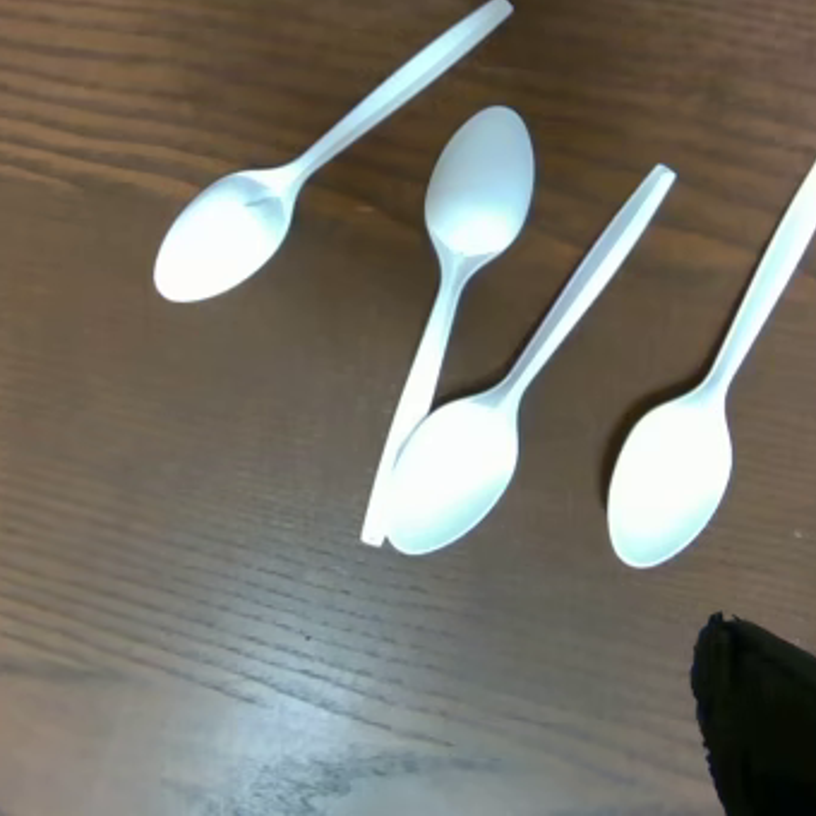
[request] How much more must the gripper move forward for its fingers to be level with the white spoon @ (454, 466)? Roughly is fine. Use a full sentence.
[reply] In the gripper's forward direction, the gap from the tips to the white spoon @ (454, 466) measures 17 cm.
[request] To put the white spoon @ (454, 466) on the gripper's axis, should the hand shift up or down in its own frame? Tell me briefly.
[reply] Move down.
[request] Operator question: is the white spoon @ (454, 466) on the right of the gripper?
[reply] yep
